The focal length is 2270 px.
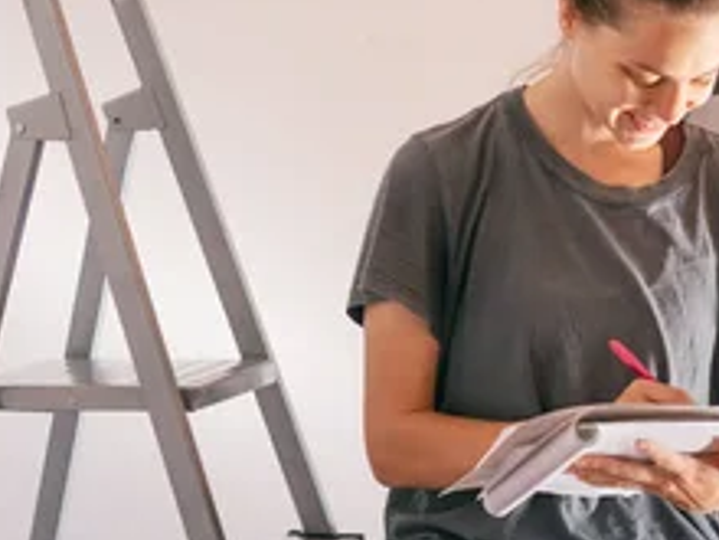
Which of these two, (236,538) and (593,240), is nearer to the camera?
(593,240)

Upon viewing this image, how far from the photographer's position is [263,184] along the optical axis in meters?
3.06

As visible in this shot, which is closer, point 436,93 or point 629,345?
point 629,345

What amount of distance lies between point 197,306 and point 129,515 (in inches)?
11.6

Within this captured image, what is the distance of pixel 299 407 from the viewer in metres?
3.08

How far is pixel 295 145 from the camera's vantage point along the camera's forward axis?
10.1 feet

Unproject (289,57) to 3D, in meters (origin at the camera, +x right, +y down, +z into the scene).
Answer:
(-0.09, -0.28, 3.06)

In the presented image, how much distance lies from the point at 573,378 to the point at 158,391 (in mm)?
445

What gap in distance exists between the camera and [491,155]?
221 centimetres

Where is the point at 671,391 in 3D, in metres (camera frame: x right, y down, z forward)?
(0.29, 0.11, 2.07)

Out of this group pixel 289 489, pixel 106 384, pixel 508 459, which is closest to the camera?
pixel 508 459

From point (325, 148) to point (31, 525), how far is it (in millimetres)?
639

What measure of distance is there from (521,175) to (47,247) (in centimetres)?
97

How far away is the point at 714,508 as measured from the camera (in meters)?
2.15

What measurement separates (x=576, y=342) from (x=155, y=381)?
45cm

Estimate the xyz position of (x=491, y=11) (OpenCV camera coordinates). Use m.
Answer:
(0.18, -0.35, 3.12)

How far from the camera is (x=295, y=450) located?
2662 mm

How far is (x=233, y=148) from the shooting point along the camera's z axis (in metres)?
3.05

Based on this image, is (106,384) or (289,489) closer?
(106,384)

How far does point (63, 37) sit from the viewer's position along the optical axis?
2359 mm

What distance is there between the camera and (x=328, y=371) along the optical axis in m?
3.10

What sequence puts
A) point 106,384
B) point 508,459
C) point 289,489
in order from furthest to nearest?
1. point 289,489
2. point 106,384
3. point 508,459

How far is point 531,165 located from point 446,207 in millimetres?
94
